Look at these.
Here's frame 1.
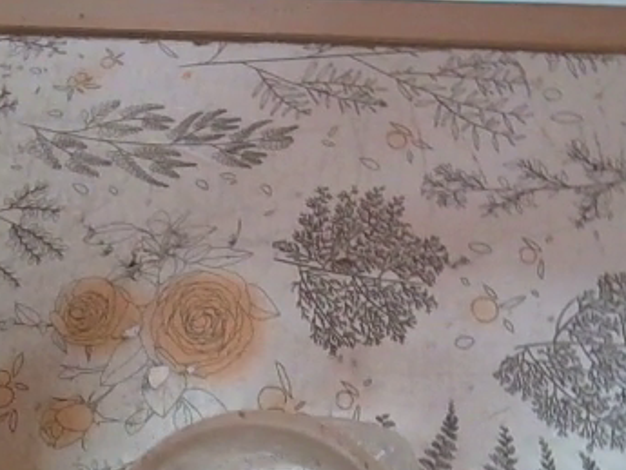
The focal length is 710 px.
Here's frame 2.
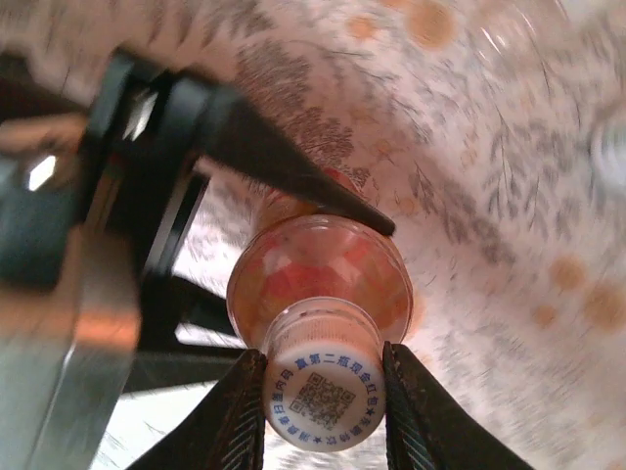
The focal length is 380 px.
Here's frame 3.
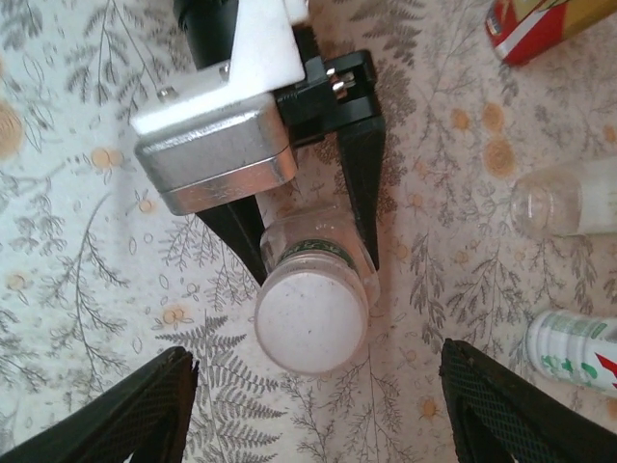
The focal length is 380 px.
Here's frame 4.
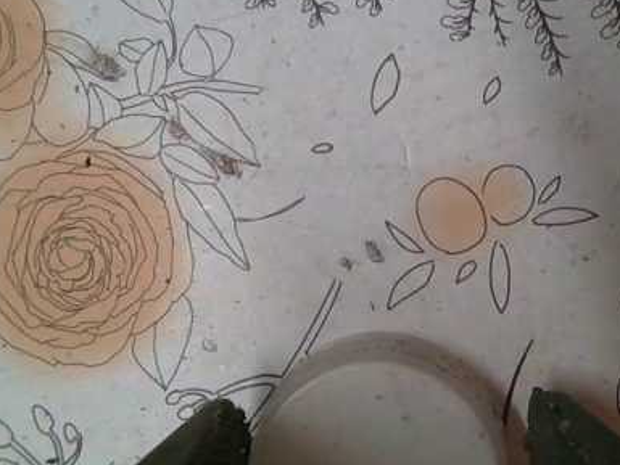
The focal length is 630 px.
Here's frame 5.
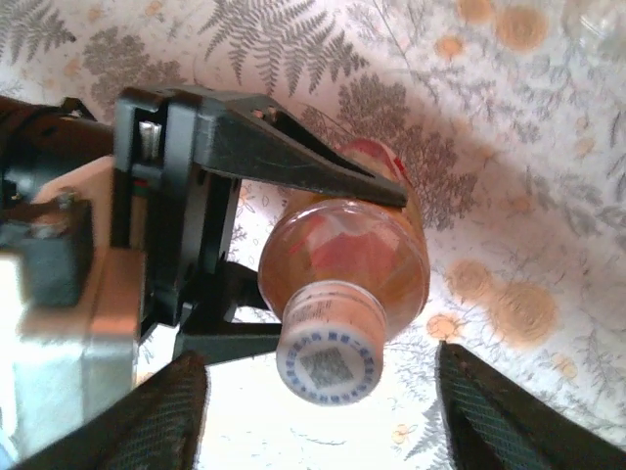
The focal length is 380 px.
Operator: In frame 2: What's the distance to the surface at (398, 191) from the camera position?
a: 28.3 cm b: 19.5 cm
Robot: a
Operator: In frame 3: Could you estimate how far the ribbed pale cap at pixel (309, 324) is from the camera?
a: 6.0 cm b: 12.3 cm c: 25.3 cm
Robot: b
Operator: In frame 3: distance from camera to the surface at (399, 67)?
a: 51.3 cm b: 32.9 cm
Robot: b
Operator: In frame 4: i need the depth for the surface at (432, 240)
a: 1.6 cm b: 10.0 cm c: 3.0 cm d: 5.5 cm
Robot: b
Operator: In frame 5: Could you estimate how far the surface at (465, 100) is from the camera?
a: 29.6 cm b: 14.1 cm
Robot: a
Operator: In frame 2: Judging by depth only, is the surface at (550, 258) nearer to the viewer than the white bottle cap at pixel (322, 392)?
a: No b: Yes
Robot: a
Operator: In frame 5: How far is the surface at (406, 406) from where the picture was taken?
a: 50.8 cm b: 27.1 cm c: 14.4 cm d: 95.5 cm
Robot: b
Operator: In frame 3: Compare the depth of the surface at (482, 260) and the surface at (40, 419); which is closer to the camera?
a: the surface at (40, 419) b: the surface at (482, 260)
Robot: a
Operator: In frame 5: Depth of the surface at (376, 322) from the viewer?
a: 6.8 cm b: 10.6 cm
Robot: b
